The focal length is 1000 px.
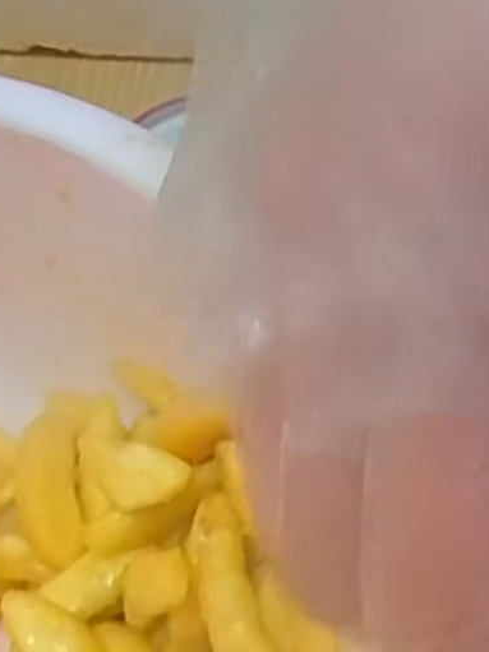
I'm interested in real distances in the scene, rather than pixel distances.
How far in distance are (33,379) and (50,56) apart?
0.171 m

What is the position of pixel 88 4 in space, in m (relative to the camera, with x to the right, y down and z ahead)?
(-0.063, -0.131, 0.402)

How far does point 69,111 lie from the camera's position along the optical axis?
0.783 ft

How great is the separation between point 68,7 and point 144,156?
20.4 cm

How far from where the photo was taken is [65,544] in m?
0.280

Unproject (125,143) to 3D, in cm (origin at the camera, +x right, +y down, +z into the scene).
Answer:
(-2.7, -4.2, 23.1)

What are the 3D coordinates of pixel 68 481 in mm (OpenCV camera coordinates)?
(-50, 44, 291)

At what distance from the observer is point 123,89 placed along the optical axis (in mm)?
427

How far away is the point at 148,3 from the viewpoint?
396mm

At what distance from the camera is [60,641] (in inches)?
10.29

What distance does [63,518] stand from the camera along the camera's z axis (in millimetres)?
283

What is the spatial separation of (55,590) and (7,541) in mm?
23

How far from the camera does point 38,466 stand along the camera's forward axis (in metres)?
0.293

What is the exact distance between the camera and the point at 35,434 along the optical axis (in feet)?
0.989

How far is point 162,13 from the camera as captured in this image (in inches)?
15.69
